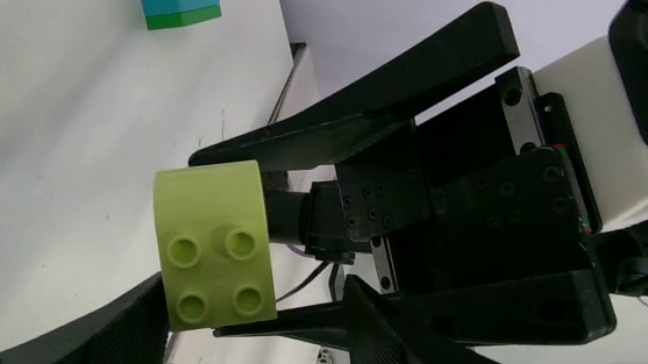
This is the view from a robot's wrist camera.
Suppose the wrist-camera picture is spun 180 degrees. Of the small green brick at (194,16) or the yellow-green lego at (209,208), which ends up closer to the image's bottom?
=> the small green brick
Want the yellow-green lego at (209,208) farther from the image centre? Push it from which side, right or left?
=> right
